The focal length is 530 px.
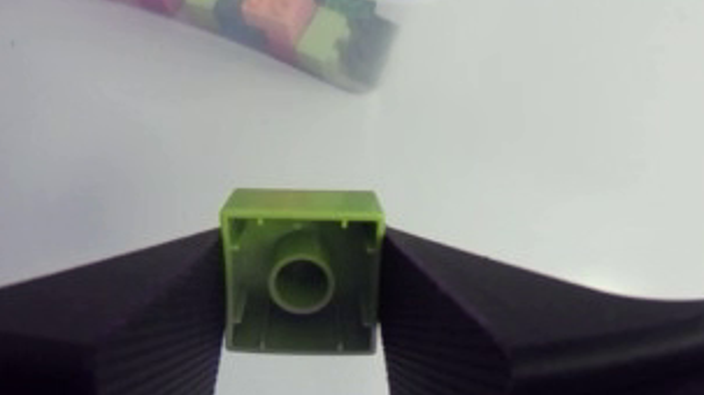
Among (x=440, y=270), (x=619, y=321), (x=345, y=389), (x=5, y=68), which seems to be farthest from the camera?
(x=5, y=68)

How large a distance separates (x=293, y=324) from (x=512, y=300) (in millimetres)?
53

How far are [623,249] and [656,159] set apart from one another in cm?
6.9

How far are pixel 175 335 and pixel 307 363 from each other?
0.243 metres

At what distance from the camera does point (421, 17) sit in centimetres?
34.2

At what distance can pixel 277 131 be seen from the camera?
324mm

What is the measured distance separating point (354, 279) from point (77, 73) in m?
0.314

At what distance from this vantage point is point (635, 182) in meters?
0.322

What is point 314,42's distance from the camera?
0.278 m

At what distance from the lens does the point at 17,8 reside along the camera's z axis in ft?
1.109

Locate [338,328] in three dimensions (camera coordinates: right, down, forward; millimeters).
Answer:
(-2, 26, 102)

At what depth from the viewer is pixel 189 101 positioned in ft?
1.070

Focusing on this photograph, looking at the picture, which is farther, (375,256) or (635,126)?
(635,126)

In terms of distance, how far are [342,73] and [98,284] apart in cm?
26.0

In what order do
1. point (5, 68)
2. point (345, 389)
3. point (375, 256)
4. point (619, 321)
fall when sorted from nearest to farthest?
point (619, 321)
point (375, 256)
point (345, 389)
point (5, 68)

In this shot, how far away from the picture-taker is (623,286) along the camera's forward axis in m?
0.309

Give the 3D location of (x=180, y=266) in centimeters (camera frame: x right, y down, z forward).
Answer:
(-2.4, 1.0, 7.3)

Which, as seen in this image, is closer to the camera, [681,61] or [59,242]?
[59,242]

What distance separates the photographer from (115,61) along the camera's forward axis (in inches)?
13.02

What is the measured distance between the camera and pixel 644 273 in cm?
31.1

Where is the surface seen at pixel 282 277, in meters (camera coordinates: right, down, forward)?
(-0.013, 0.015, 0.098)

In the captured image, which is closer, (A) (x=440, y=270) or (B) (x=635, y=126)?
(A) (x=440, y=270)

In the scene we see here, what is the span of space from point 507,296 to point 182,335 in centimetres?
4.4
